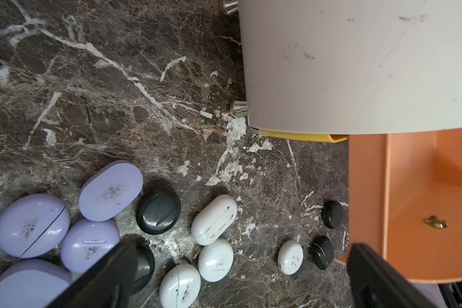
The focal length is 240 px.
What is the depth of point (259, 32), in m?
0.20
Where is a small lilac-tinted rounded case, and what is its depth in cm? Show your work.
Position in the image: (32, 225)
Edges: (19, 199), (45, 252)
Size in pixels = √((45 - 19)² + (252 - 199)²) = 59 px
True size ≈ 4.9 cm
Distance from the camera = focal length × true size / size in pixels = 240 × 4.9 / 59 = 19.9 cm
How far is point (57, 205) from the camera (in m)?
0.21
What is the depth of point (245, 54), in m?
0.23
